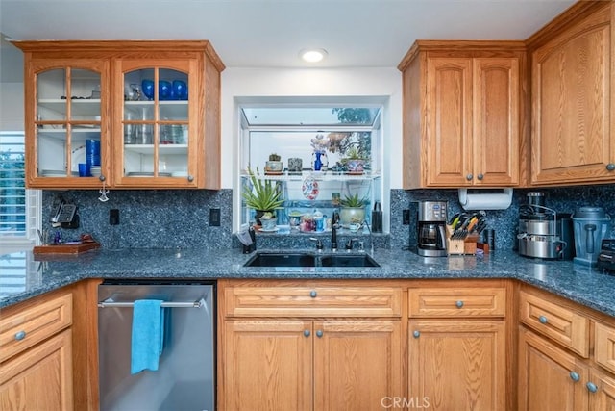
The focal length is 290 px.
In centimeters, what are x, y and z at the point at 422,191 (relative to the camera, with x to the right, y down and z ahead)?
(85, -11, 213)

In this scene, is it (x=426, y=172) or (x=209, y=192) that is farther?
(x=209, y=192)

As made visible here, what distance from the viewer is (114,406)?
1.47 meters

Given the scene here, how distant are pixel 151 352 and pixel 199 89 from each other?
151 centimetres

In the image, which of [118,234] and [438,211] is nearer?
[438,211]

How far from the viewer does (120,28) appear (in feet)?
5.47

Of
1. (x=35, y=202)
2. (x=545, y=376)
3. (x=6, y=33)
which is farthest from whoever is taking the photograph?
(x=35, y=202)

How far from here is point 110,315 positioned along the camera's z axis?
1.46m

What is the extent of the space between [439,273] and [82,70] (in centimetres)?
246

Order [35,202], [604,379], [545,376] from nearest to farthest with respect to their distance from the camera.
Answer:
[604,379] → [545,376] → [35,202]

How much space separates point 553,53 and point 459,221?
3.54 ft

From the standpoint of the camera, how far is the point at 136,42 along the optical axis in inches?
70.5

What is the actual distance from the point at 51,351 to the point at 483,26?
2770 mm

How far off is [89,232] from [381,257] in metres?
2.11

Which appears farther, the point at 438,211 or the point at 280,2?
the point at 438,211

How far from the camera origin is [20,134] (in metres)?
2.51

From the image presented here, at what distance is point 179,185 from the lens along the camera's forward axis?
182cm

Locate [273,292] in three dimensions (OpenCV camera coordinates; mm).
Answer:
(-176, 447, 1483)

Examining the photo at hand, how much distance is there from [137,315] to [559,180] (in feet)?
7.67

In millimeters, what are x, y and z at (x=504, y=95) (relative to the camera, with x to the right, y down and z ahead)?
(1235, -689, 1803)

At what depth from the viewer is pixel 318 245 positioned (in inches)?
80.7

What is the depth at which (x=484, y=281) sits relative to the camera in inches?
58.1

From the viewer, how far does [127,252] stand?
1.96 m
